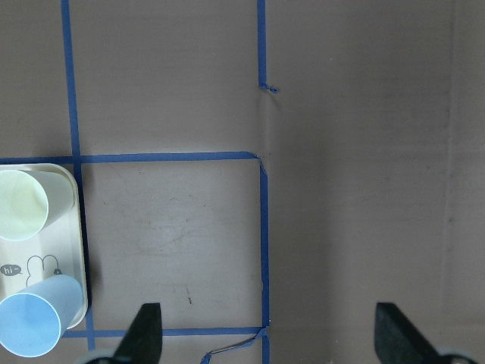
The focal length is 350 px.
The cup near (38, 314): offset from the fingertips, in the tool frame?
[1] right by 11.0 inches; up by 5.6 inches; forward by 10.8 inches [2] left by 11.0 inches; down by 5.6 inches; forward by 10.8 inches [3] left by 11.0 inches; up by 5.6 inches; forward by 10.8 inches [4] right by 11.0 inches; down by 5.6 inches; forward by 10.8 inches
[2]
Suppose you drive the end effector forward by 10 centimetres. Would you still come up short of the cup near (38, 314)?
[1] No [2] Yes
[2]
